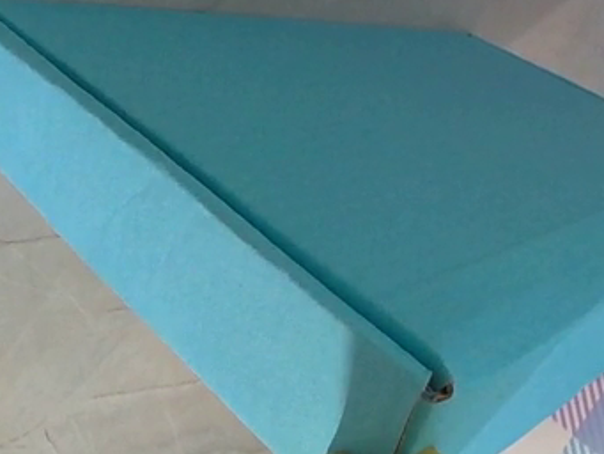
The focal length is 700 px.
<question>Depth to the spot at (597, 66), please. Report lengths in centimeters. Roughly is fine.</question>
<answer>Roughly 40 centimeters.</answer>
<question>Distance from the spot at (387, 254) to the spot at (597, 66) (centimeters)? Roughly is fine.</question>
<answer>Roughly 35 centimeters.</answer>
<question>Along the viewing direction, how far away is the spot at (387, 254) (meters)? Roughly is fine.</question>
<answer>Roughly 0.10 meters.</answer>
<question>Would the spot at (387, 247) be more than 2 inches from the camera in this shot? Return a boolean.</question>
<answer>True</answer>
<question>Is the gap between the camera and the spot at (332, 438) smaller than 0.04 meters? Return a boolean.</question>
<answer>False</answer>
